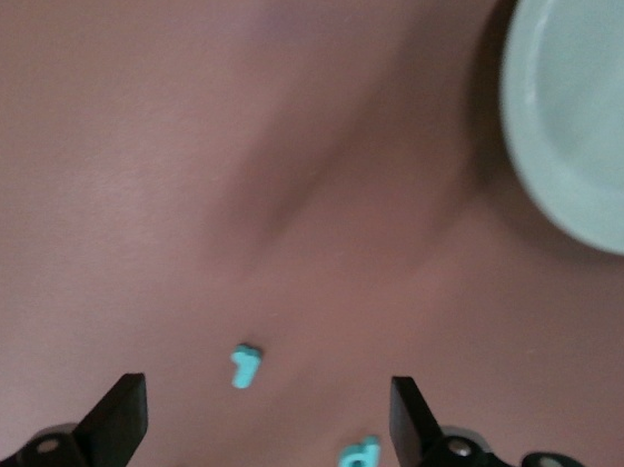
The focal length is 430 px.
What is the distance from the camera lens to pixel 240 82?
0.215 meters

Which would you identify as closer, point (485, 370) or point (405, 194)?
point (405, 194)

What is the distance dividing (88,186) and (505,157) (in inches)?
8.88

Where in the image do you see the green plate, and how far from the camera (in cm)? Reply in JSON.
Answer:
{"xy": [587, 117], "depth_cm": 22.2}

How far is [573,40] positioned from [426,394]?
0.219 m

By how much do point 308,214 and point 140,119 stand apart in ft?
0.330

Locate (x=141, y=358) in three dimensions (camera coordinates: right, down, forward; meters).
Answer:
(-0.105, 0.077, 0.263)

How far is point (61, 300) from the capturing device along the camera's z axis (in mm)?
247

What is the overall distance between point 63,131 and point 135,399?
15.0cm

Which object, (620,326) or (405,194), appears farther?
(620,326)

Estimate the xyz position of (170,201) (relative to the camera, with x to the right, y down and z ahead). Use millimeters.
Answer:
(-77, -17, 232)

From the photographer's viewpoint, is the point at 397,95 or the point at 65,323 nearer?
the point at 397,95

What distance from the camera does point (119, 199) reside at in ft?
0.754

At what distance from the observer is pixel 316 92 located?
21.9 centimetres

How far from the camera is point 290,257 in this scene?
24.7 centimetres

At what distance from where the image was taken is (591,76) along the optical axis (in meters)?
0.216

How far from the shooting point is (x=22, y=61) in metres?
0.205

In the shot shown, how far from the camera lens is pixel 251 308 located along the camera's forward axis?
0.840 feet
